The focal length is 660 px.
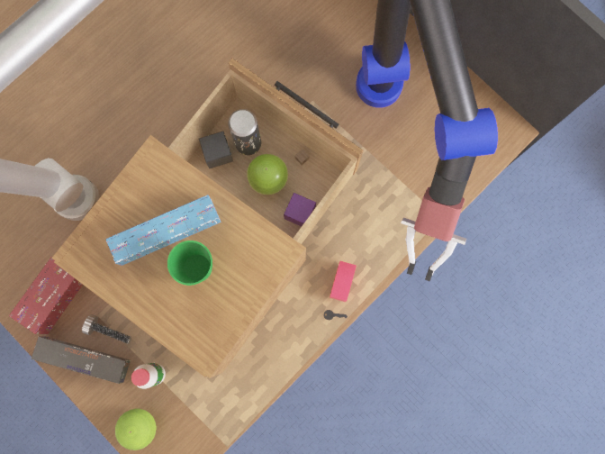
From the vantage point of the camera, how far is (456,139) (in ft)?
3.28

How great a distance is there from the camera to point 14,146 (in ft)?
4.47

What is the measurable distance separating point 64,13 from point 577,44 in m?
0.78

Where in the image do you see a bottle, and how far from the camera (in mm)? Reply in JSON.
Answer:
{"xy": [148, 375], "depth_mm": 1176}

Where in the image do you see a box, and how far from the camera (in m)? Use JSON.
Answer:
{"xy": [80, 359], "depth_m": 1.256}

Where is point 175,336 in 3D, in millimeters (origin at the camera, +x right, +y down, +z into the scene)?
(-214, 184, 1120)

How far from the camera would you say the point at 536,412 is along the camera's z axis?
1966 millimetres

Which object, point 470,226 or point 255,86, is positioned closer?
point 255,86

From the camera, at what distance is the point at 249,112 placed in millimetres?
1216

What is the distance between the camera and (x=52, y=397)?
1975mm

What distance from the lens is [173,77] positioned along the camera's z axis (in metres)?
1.39

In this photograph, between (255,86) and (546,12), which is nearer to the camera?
(546,12)

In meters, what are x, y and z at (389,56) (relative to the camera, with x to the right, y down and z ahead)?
(0.157, -0.309, 1.201)

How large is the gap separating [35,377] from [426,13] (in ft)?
5.26

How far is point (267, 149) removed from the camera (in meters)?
1.34

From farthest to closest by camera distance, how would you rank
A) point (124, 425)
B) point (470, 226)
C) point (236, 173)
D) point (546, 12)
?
point (470, 226), point (236, 173), point (124, 425), point (546, 12)

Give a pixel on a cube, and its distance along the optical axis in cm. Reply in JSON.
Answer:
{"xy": [299, 209], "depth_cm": 127.3}

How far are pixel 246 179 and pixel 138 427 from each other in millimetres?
510

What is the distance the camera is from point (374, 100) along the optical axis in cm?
134.3

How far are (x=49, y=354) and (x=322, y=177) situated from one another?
2.052 ft
